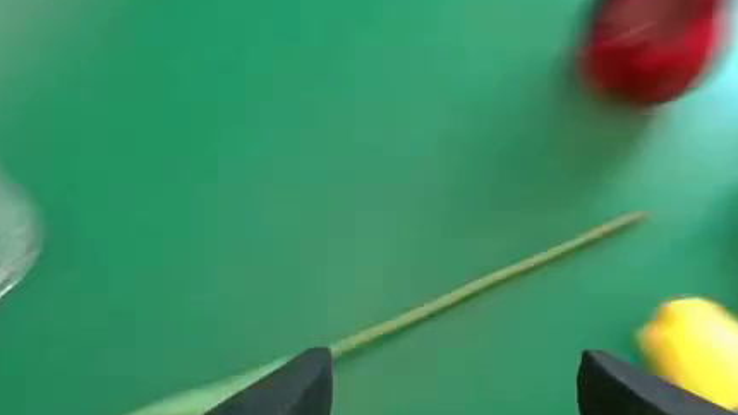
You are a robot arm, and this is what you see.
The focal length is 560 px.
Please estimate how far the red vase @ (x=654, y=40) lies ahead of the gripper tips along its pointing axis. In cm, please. 18 cm
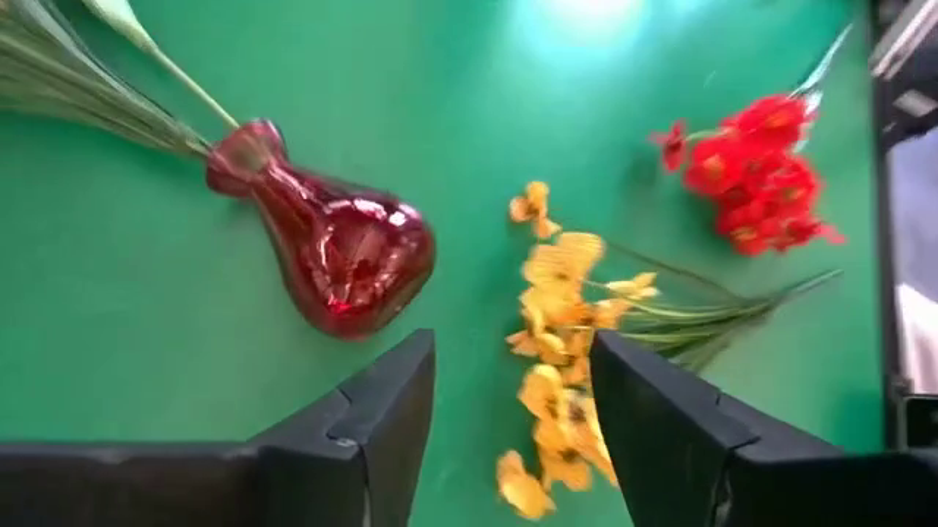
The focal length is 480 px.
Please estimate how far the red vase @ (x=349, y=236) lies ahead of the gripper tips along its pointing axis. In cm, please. 11 cm
